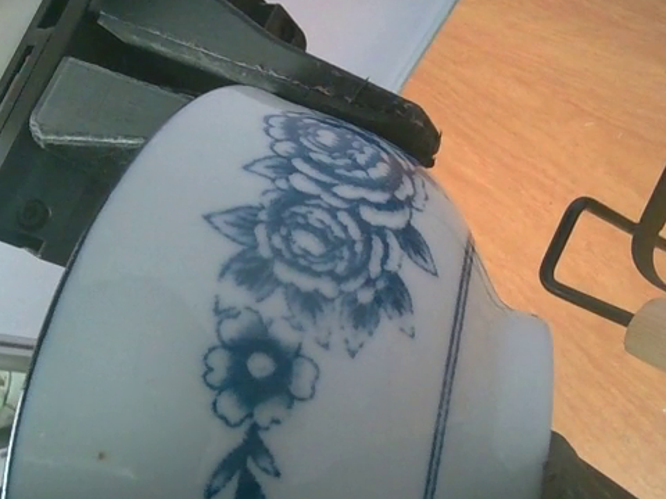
Which of the spot at pixel x=415, y=0 and the spot at pixel x=493, y=103 is at the front, depth-wise?
The spot at pixel x=493, y=103

Along the viewing direction, how far away is the spot at pixel x=6, y=7?
Around 4.5 inches

What's the distance from my viewpoint to the spot at pixel x=90, y=180?
Around 5.1 inches

Estimate the distance from the camera to the spot at pixel x=185, y=251.
Around 2.4 inches

Depth comparison between the spot at pixel x=401, y=423 and the spot at pixel x=665, y=304: which is farther?
The spot at pixel x=665, y=304

